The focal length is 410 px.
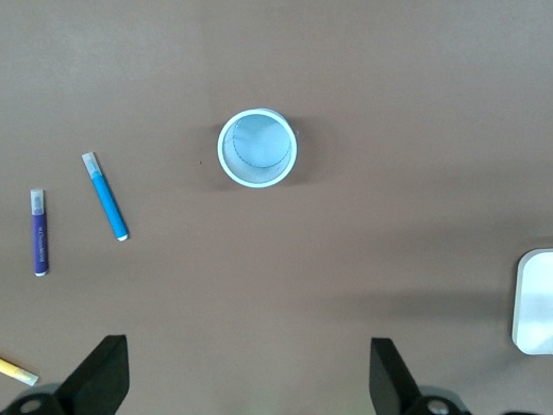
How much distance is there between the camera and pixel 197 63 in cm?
53.6

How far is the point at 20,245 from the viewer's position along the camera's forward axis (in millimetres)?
615

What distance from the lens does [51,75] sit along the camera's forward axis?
54.6cm

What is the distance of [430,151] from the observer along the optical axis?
1.826ft

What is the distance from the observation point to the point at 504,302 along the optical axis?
61.5cm

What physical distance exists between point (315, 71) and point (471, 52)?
20.3 centimetres

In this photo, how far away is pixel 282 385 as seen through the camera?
66.7 cm

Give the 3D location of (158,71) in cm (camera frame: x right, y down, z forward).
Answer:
(-15.5, -17.9, 54.1)

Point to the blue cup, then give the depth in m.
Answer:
(257, 148), 0.549 m

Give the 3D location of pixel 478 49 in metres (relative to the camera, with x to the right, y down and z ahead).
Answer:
(0.260, -0.204, 0.519)

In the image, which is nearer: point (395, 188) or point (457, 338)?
point (395, 188)

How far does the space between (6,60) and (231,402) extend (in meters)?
0.605

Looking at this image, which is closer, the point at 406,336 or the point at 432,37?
the point at 432,37

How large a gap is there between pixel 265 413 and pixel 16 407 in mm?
647

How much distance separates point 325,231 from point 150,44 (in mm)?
347

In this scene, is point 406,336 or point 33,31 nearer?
point 33,31

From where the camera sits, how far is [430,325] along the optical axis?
0.628 metres

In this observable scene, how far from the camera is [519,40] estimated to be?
0.514 metres
